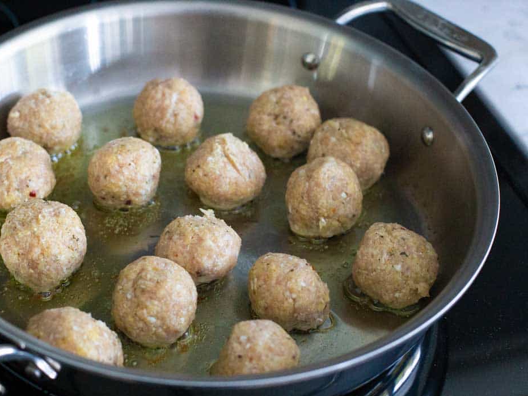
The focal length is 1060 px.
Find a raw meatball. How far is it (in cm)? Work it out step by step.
Location: (77, 334)
Edge pixels: (32, 317), (123, 353)
Apparent size = √((123 − 32)² + (353 − 317)²) = 98 px
Real size ≈ 4.2 cm
Depth = focal length × real size ÷ apparent size = 1060 × 4.2 ÷ 98 = 45.4 cm
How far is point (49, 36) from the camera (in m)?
0.61
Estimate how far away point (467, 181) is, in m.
0.54
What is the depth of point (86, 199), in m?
0.57
